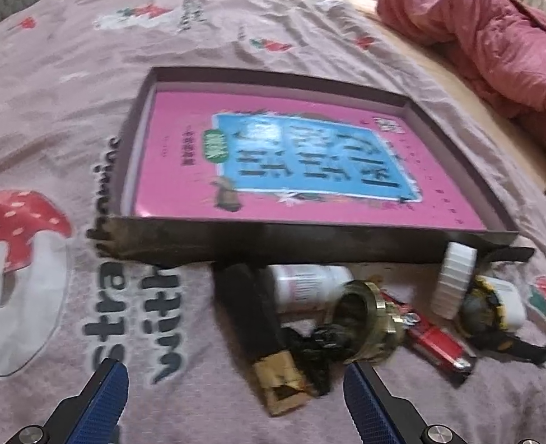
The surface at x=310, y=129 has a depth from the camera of 0.320 m.
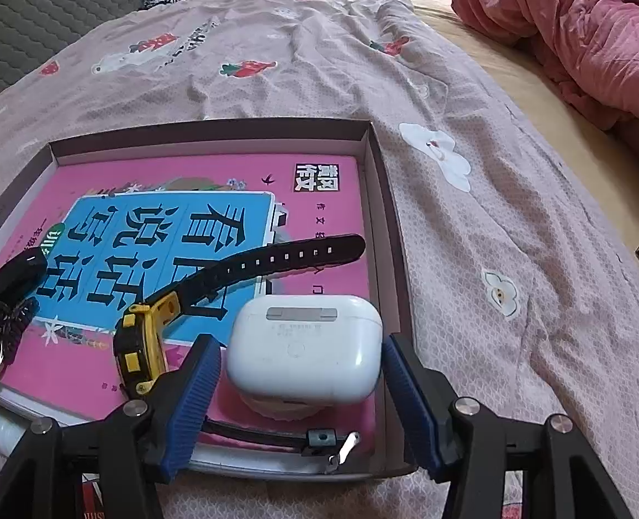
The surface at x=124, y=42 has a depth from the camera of 0.498 m.
